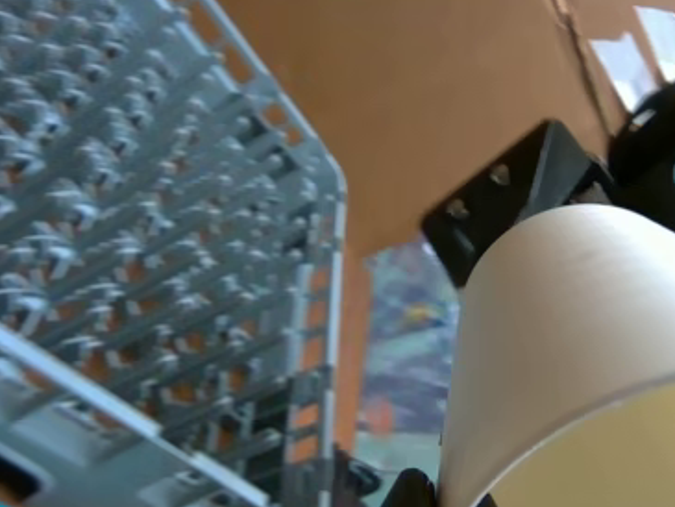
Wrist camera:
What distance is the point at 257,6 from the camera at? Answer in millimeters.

803 millimeters

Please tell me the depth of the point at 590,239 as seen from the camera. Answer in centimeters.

11.0 centimeters

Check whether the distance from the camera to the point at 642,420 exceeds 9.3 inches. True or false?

False

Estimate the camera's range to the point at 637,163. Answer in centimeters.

26.1 centimeters

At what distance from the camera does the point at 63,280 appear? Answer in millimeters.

459 millimeters

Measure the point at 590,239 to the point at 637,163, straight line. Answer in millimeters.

180 millimeters

